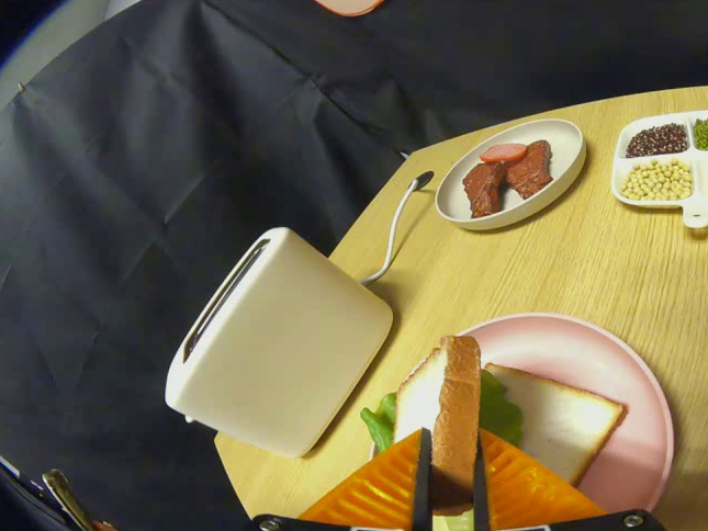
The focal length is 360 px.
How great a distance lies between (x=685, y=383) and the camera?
0.12 meters

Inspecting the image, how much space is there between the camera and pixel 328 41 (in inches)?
33.78

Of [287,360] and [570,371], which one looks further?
[287,360]

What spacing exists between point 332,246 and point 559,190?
2.981ft

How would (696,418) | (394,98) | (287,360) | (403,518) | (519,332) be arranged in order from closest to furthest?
(403,518) → (696,418) → (519,332) → (287,360) → (394,98)

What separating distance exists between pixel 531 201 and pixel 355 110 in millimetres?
912

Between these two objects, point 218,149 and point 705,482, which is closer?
point 705,482

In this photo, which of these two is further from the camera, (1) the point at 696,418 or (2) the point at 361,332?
(2) the point at 361,332

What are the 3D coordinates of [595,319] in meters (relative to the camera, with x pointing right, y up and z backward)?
(0.163, -0.042, -0.204)

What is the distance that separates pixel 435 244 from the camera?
1.429 ft

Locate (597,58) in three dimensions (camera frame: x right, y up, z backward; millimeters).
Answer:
(366, 421, -406)

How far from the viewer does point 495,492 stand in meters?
0.08

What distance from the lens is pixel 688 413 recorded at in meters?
0.11

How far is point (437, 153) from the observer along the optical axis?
0.69 m

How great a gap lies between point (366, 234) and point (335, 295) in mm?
326

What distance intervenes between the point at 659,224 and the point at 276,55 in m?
1.21

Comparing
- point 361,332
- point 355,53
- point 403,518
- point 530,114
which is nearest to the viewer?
point 403,518

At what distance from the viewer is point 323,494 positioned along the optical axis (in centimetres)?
27.8

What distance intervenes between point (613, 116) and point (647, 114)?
53 millimetres

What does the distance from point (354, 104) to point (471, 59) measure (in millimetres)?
482

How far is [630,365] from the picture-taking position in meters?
0.14

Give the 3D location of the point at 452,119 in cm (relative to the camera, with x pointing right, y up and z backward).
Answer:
(24.8, 47.5, -90.6)

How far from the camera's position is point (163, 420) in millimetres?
827
